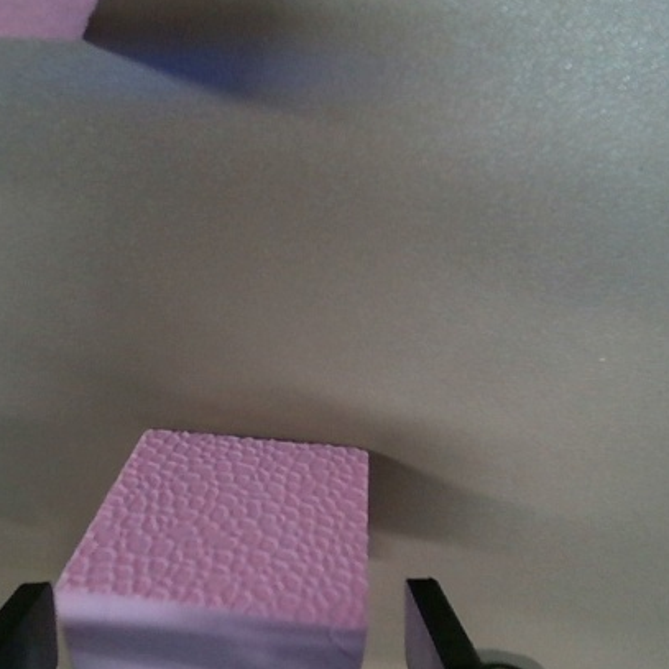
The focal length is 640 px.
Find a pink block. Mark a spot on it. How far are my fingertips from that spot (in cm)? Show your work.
Where the fingertips would meet: at (231, 592), depth ≈ 16.4 cm
Pink block: at (212, 587), depth ≈ 12.3 cm
Ahead = object depth − fingertip depth = 12.3 − 16.4 = -4.1 cm
Right of the fingertips ≈ -0.1 cm
Down from the fingertips ≈ -1.6 cm
Total distance = √(ahead² + right² + down²) = √((-4.1)² + (-0.1)² + (-1.6)²) = 4.4 cm
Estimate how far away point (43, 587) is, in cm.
14.4
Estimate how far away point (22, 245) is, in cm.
15.5
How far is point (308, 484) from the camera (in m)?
0.153
